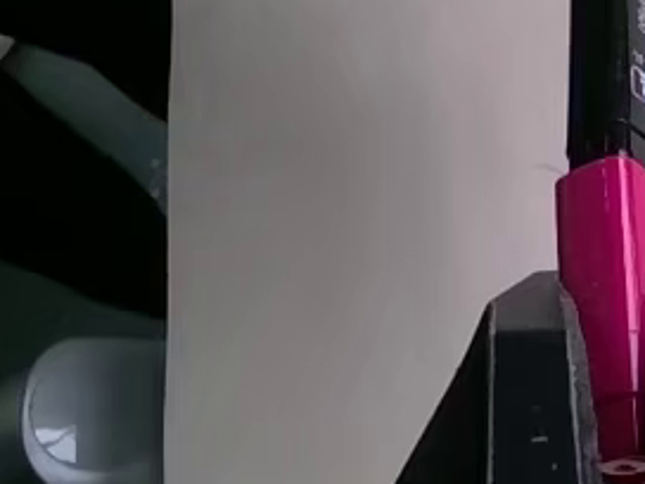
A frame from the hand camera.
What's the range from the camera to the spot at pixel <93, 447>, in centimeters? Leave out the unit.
38.0

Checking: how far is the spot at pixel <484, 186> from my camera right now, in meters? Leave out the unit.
0.204

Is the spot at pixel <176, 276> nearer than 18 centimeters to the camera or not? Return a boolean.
False

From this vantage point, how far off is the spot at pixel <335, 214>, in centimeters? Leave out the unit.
22.6

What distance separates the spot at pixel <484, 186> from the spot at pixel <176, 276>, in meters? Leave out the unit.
0.086

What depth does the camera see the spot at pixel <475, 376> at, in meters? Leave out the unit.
0.075

